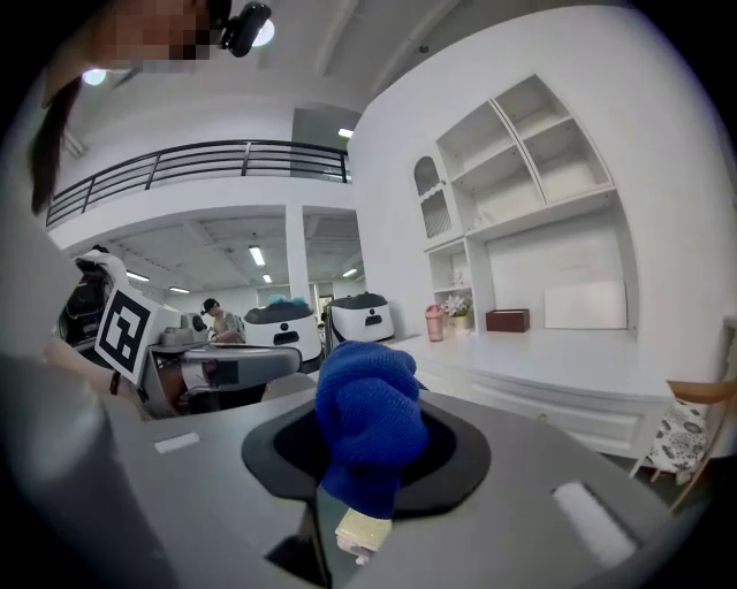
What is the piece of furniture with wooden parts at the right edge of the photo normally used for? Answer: Sitting
Report the depth value at the point at <293, 243>. (Unit: centimeters) Answer: About 197.3 cm.
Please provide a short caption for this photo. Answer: Blue knitted fabric before white shelving
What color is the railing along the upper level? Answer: Black
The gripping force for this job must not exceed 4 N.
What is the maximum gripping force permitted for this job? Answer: 4 N
